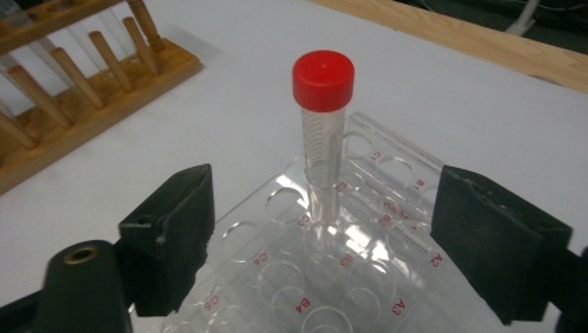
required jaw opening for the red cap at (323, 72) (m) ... 0.019
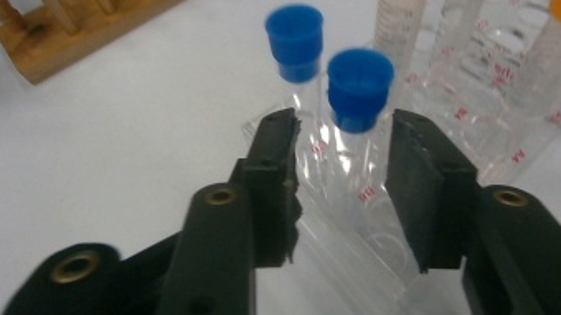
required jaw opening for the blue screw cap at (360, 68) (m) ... 0.014
